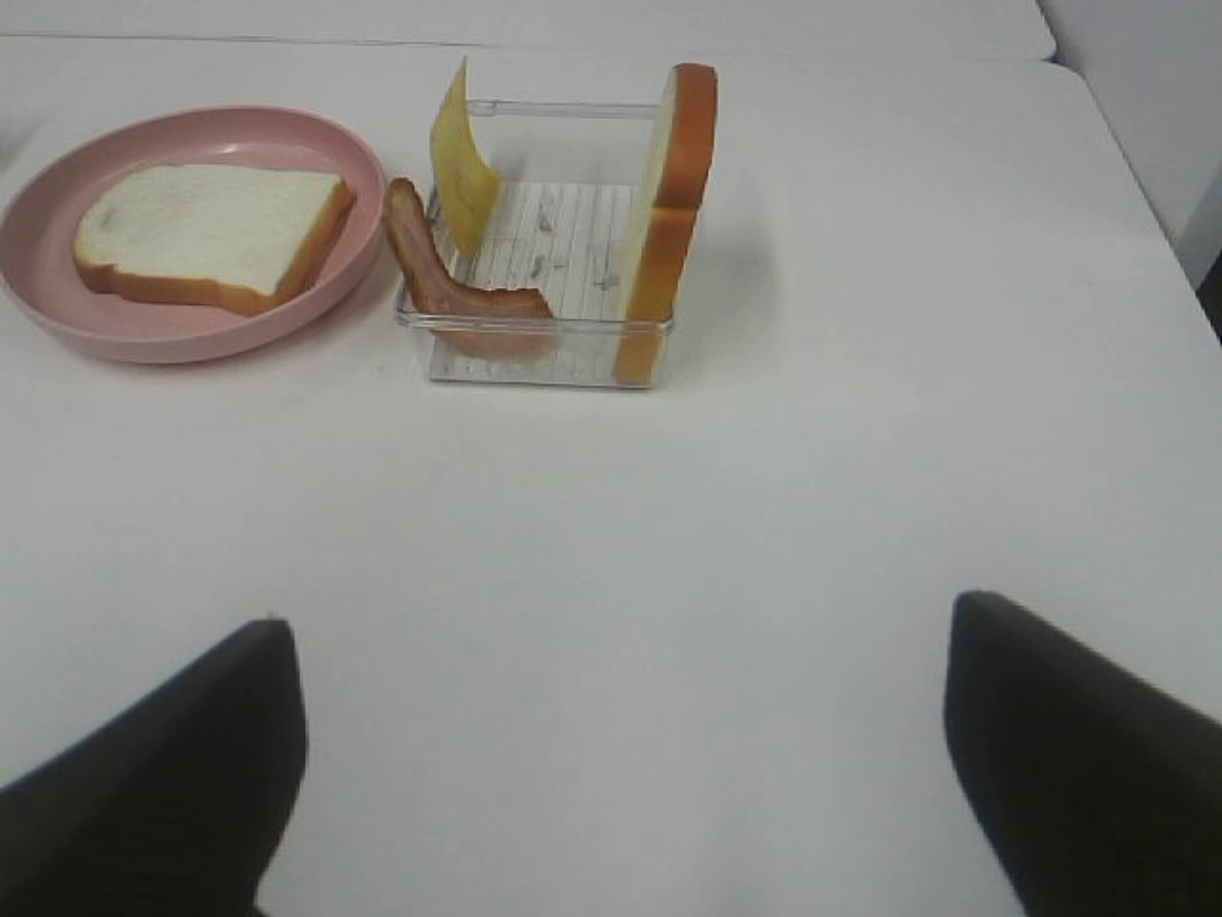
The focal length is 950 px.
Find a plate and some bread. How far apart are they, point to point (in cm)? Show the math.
Plate: pixel (107, 325), depth ~ 50.1 cm
Bread: pixel (231, 237), depth ~ 51.4 cm
Offset in the image plane ~ 7.6 cm
Depth offset = 51.4 - 50.1 = 1.3 cm
Straight-line distance = sqrt(offset in the image plane**2 + depth offset**2) = sqrt(7.6**2 + 1.3**2) = 7.7 cm
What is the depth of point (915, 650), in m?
0.381
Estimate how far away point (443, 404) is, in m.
0.472
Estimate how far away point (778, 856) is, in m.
0.331
